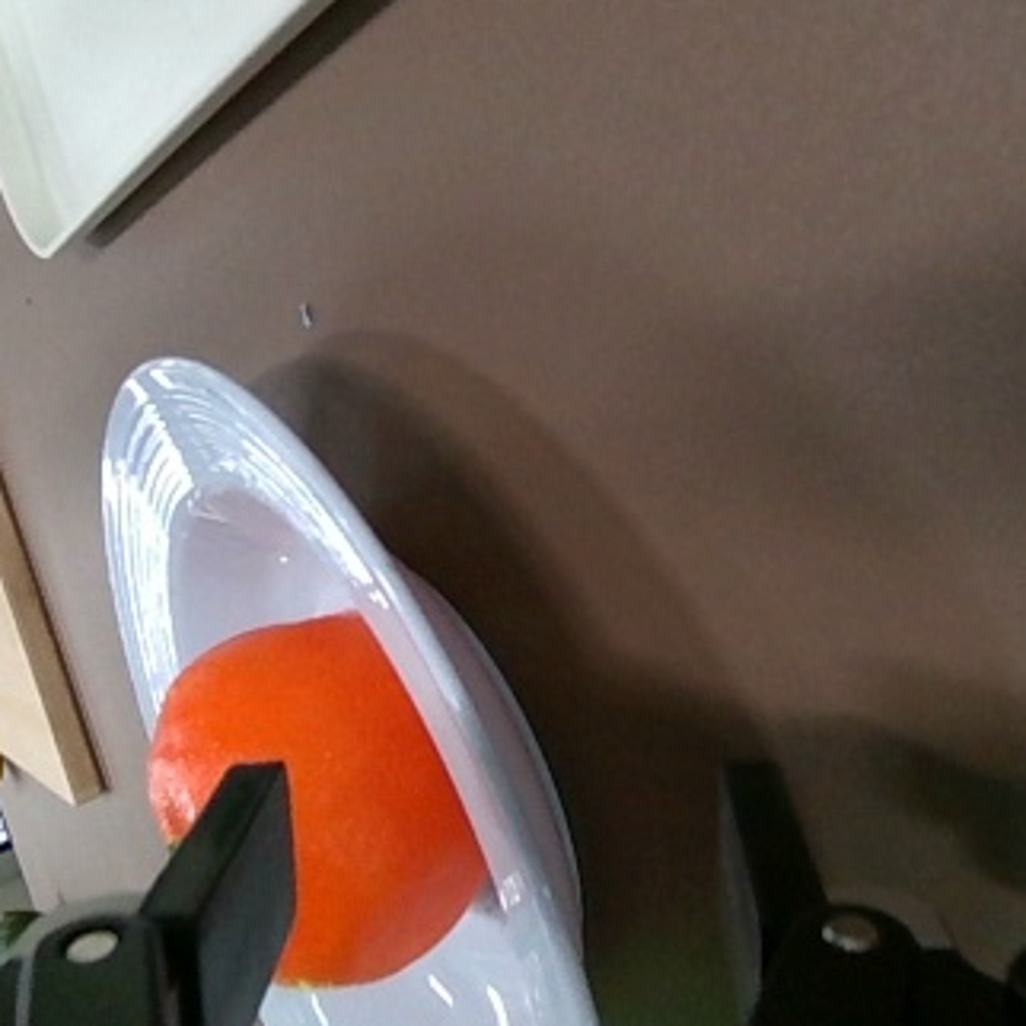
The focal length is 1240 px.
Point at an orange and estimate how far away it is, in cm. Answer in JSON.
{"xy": [310, 696], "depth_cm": 22.4}
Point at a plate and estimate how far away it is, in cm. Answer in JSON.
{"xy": [234, 536], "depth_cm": 28.8}
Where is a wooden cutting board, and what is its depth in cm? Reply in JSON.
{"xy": [36, 724], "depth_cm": 68.2}
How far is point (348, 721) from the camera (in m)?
0.220
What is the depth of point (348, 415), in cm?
27.1
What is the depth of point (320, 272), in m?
0.265
